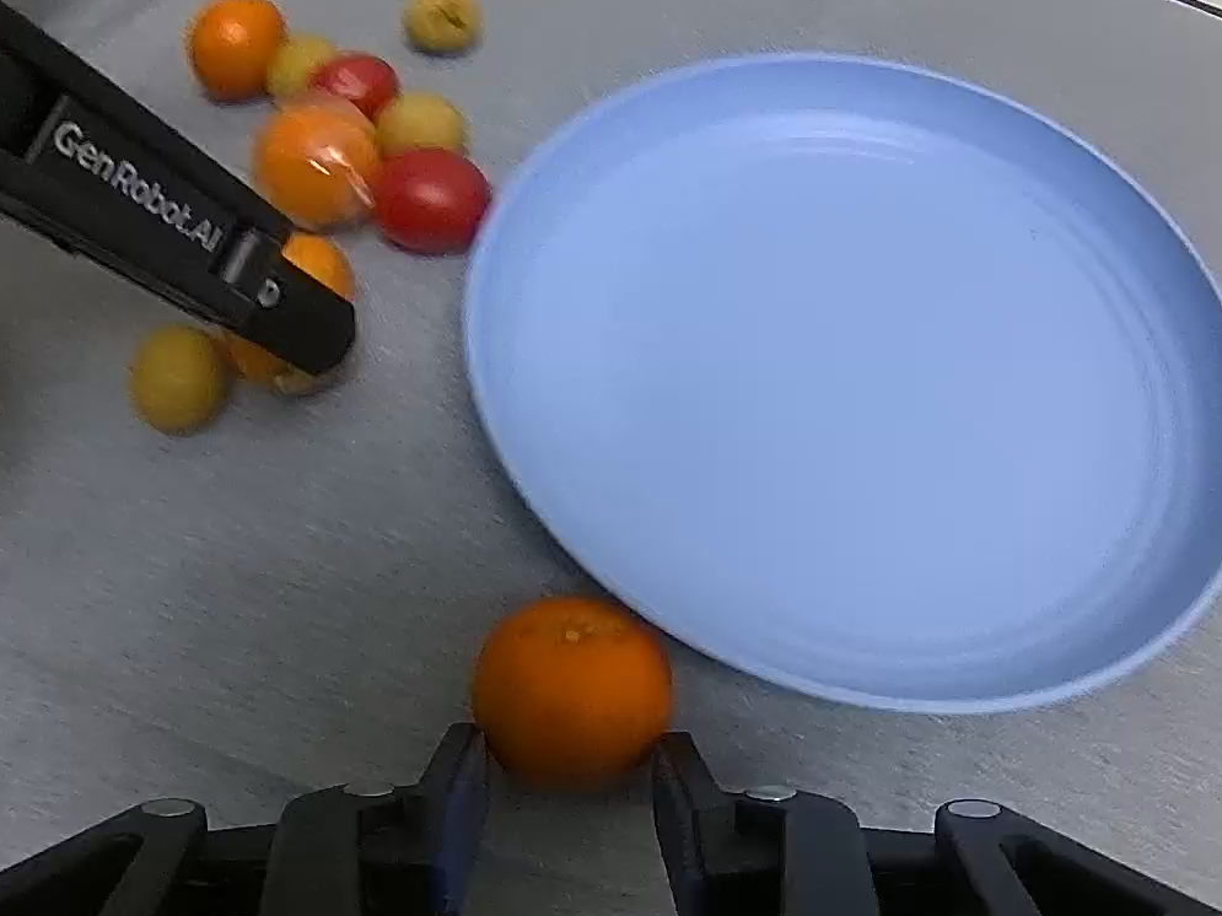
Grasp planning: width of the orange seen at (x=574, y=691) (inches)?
1.2 in

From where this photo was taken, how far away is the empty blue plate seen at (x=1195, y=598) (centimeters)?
16.0 cm

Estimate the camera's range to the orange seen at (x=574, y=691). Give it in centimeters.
13.5 cm

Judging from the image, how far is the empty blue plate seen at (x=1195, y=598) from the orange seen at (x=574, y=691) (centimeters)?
13.3 cm

